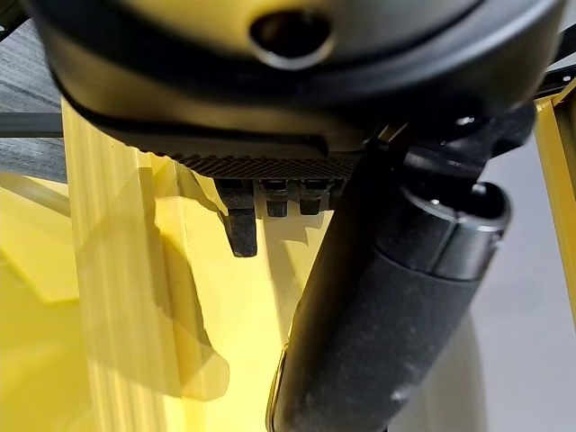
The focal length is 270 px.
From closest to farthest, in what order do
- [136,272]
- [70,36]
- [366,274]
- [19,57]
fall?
[70,36] → [366,274] → [136,272] → [19,57]

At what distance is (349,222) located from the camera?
6.3 cm

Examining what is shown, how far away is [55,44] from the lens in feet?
0.138

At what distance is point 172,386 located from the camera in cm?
11.7

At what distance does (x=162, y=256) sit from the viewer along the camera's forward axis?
0.378 ft

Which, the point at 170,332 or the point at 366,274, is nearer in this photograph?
the point at 366,274

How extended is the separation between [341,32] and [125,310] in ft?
0.433

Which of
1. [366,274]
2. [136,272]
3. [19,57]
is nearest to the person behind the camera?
[366,274]

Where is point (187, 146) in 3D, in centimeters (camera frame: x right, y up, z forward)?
(-2.6, 1.9, 6.2)

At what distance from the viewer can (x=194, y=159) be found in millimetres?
73

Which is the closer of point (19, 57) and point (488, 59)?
point (488, 59)

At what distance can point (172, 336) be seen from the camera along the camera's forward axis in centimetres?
11.9

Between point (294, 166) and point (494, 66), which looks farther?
point (294, 166)

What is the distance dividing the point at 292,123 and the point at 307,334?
53 millimetres

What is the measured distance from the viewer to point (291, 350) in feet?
0.256

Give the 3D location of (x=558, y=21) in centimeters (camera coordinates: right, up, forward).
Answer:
(4.6, 3.7, 4.6)

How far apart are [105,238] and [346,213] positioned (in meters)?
0.113

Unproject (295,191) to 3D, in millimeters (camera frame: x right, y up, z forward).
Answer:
(-2, 16, 121)

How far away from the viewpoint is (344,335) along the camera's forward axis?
0.216ft

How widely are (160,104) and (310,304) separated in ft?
0.185

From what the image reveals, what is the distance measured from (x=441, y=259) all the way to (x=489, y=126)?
0.028m

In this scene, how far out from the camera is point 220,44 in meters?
0.044
